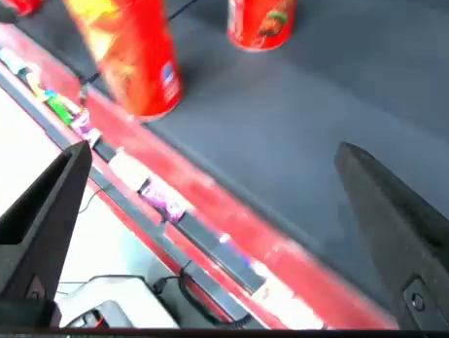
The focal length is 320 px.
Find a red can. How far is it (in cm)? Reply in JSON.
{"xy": [262, 6], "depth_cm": 28.1}
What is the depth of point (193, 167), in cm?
27.2
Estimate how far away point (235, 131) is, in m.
0.284
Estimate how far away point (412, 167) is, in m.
0.246
